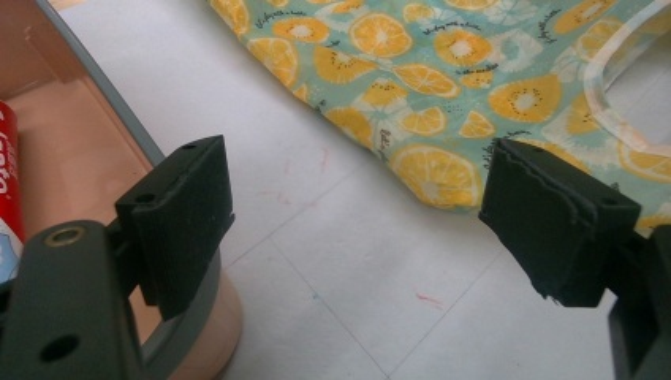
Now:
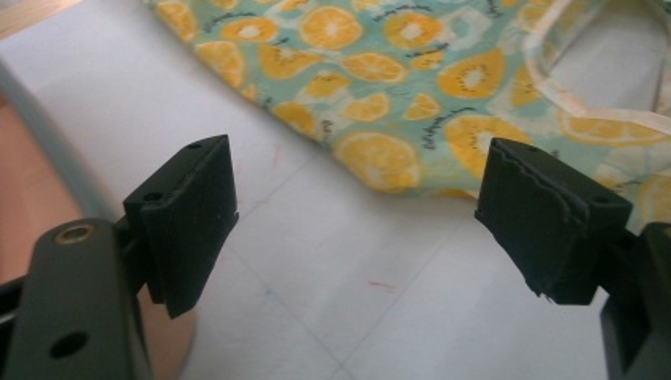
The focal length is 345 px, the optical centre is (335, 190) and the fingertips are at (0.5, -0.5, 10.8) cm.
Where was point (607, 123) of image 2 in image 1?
[670, 161]
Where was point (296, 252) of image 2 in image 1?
[344, 259]
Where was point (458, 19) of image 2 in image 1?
[508, 41]
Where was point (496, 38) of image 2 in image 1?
[549, 64]
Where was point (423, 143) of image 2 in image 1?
[483, 163]
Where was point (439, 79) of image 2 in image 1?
[490, 99]
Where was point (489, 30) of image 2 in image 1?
[541, 55]
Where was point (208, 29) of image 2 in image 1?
[260, 24]
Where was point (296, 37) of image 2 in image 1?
[347, 41]
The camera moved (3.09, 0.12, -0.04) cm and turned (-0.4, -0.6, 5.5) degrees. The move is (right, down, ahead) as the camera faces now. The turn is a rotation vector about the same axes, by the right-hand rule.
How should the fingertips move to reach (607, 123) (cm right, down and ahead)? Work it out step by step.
Same point in image 1: (670, 161)
Lens distortion: small
With the camera's turn undone = (670, 161) rotated by (0.4, 0.6, -5.5) degrees = (673, 126)
Parallax in x = 673 - 607 = 66 px
Pixels from centre = 673 - 335 = 338 px
Depth = (focal length * move right - pixels from centre * move ahead) / parallax = (345 * 3.09 - 338 * (-0.04)) / 66 = (1066.05 - (-13.52)) / 66 = 1079.57 / 66 = 16.4 cm
Right of the camera ~ 13.1 cm
Down from the camera ~ -3.2 cm
From the fingertips = (right, down, depth) - fingertips = (13.1, -3.2, 16.4) - (0.5, -0.5, 10.8) = (12.6, -2.7, 5.6) cm
Between the fingers? no
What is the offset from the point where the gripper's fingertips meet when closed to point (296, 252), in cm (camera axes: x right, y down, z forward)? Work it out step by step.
Same point in image 1: (344, 259)
Lens distortion: small
With the camera's turn undone = (344, 259) rotated by (0.4, 0.6, -5.5) degrees = (354, 255)
Parallax in x = 354 - 296 = 58 px
Pixels from centre = 354 - 335 = 19 px
Depth = (focal length * move right - pixels from centre * move ahead) / parallax = (345 * 3.09 - 19 * (-0.04)) / 58 = (1066.05 - (-0.76)) / 58 = 1066.81 / 58 = 18.4 cm
Right of the camera = (x - centre x) * depth / focal length = (296 - 335) * 18.4 / 345 = -2.1 cm
Down from the camera = (y - centre y) * depth / focal length = (252 - 190) * 18.4 / 345 = 3.3 cm
From the fingertips = (right, down, depth) - fingertips = (-2.1, 3.3, 18.4) - (0.5, -0.5, 10.8) = (-2.6, 3.8, 7.6) cm
Between the fingers? no
